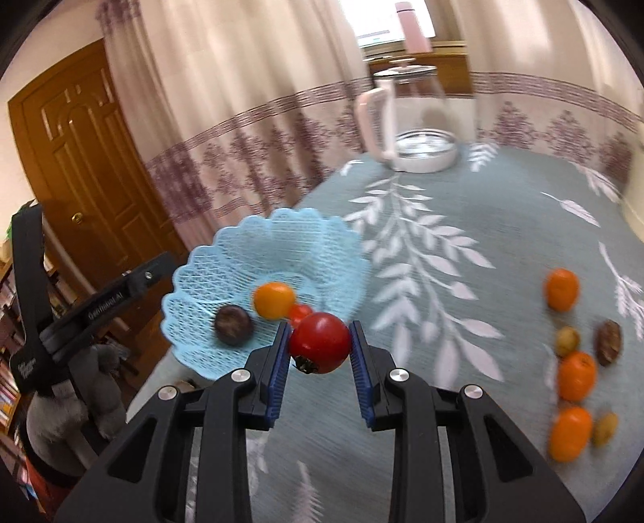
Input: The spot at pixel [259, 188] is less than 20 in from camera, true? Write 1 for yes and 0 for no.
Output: 0
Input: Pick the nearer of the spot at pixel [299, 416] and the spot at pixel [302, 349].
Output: spot at pixel [302, 349]
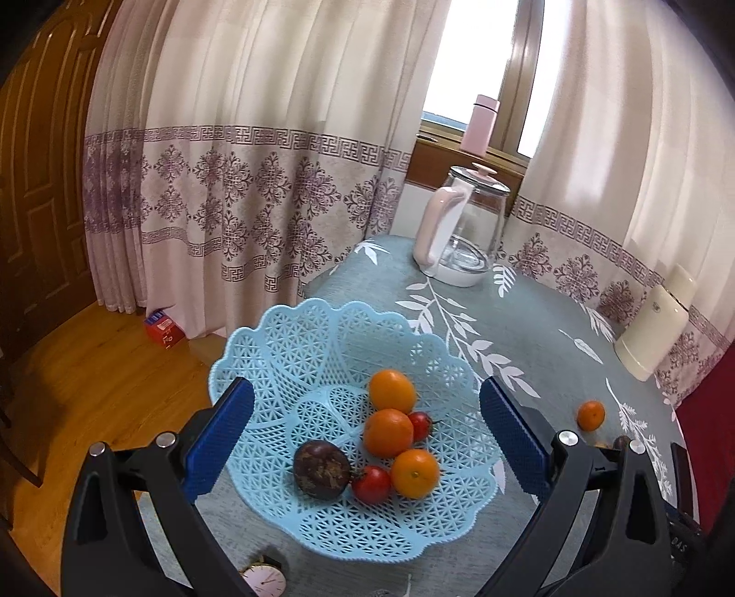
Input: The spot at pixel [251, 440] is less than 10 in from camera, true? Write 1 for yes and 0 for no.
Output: 1
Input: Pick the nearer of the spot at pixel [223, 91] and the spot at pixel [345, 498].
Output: spot at pixel [345, 498]
